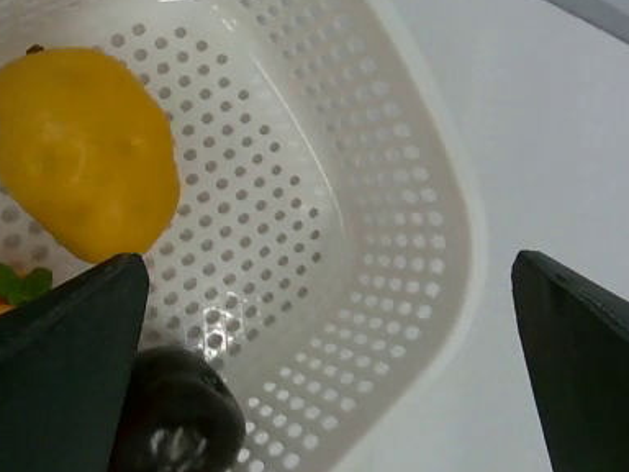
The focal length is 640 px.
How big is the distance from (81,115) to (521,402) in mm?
343

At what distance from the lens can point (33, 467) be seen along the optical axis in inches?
3.86

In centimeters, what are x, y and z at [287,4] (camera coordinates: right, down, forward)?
(-1.3, -11.0, 29.6)

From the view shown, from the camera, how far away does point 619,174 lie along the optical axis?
0.483m

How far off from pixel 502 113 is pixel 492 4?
0.074m

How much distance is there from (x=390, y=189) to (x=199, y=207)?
0.319 ft

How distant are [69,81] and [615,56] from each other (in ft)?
1.346

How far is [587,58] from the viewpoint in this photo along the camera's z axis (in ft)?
1.517

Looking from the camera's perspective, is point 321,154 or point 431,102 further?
point 321,154

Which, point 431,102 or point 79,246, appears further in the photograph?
point 431,102

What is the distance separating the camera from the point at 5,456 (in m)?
0.090

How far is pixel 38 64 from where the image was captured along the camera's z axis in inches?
9.33

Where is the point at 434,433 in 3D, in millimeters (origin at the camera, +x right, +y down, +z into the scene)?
(75, 121, 404)

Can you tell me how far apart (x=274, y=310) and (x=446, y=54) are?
194 mm

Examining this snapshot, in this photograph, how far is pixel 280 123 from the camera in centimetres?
33.9

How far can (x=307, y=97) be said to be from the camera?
0.333m

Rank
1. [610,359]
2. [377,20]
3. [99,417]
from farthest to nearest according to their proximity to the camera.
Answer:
[377,20], [99,417], [610,359]

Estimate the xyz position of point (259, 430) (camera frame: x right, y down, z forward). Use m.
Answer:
(-0.026, 0.090, 0.307)

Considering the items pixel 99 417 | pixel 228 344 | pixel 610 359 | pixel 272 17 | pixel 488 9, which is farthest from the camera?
pixel 488 9

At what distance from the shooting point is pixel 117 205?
0.792 feet

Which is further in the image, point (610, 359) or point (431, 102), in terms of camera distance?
point (431, 102)

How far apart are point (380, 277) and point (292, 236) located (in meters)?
0.052

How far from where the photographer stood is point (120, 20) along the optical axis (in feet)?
0.967
